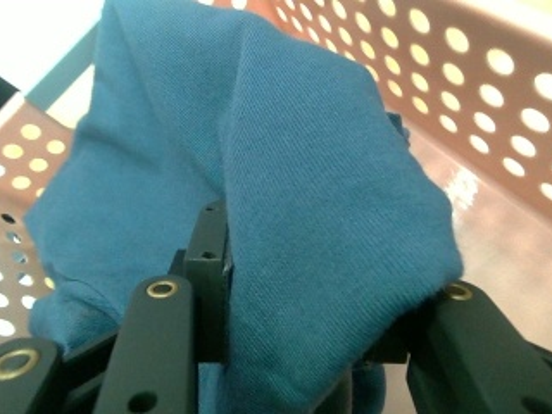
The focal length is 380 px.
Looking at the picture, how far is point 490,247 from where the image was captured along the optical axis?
15.8cm

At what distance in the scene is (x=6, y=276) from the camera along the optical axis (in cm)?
17.4

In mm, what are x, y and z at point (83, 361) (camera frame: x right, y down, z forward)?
(-33, 27, 62)

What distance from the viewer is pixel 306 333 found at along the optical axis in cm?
6.6

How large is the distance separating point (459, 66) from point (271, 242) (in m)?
0.099

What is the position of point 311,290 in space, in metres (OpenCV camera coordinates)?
(0.006, 0.015, 0.067)

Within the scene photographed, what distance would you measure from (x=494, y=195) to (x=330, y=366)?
5.21 inches

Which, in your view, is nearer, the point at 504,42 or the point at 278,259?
the point at 278,259

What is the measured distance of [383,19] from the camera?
0.470ft

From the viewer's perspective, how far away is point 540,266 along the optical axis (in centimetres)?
14.9

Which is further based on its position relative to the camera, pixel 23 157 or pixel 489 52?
pixel 23 157

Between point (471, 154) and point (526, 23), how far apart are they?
70 mm

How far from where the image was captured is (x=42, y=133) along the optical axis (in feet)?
0.666

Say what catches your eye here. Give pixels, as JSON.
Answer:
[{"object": "blue cloth", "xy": [276, 181]}]

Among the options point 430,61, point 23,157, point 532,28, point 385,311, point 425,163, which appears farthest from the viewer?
point 23,157

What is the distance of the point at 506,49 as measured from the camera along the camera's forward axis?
107 mm

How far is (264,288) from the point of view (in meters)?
0.070

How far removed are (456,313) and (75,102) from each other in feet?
0.704
